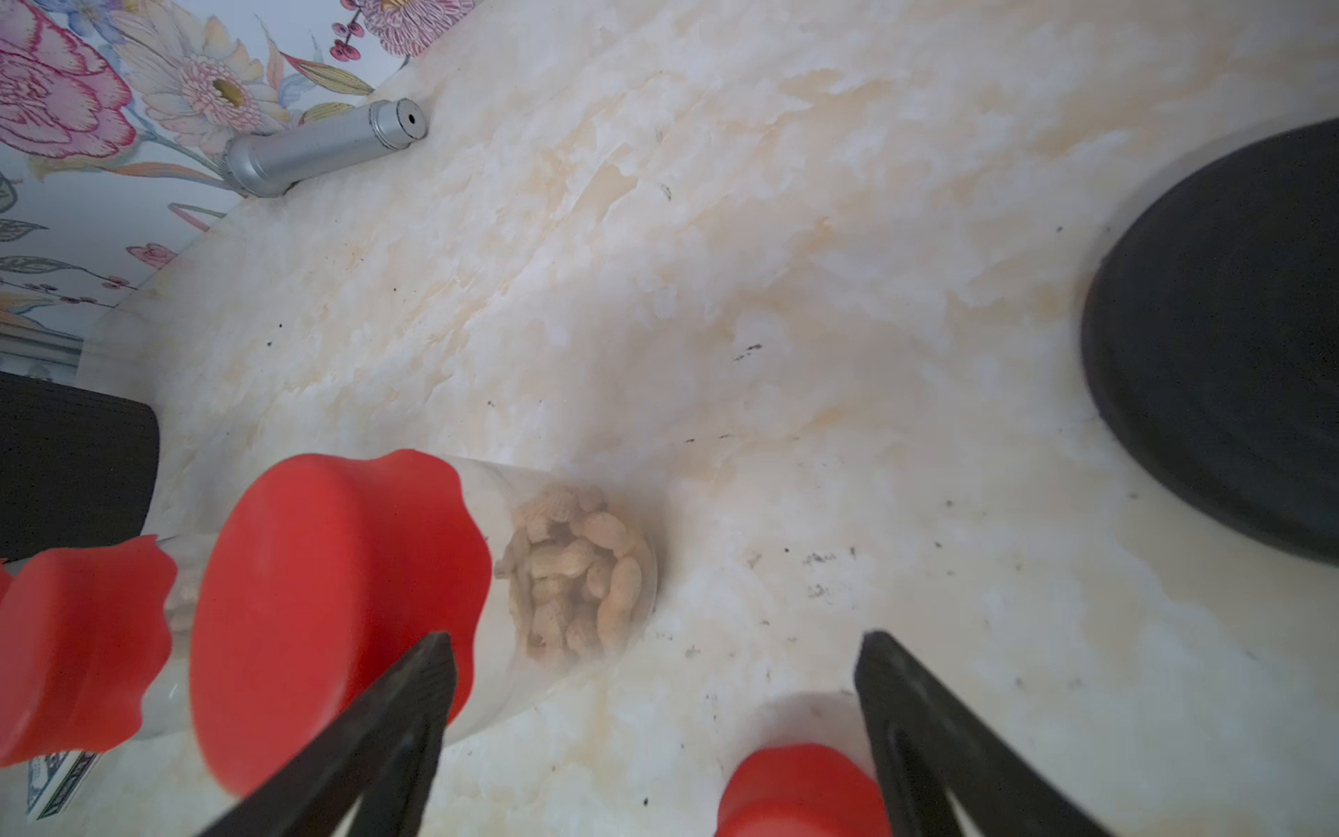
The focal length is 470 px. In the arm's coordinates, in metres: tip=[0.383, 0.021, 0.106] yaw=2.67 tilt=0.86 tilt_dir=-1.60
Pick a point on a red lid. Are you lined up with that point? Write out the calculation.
Red lid: pixel (351, 565)
Spot straight below the gripper: (767, 615)
Error right in the picture: about -0.049 m
Error up in the picture: about 0.019 m
Picture right, in the arm's axes = (cos(yaw), sin(yaw)) = (cos(2.67), sin(2.67)) = (-0.891, 0.454)
Picture up, in the arm's axes = (-sin(yaw), cos(yaw)) = (-0.454, -0.891)
Move = error right * picture right + error up * picture up = -0.049 * (-0.891, 0.454) + 0.019 * (-0.454, -0.891) = (0.035, -0.039) m
New position = tip + move = (0.383, 0.021) + (0.035, -0.039) = (0.418, -0.018) m
Distance to move = sqrt(0.035^2 + (-0.039)^2) = 0.052 m
Lined up (within 0.02 m)? 0.052 >= 0.02, so no
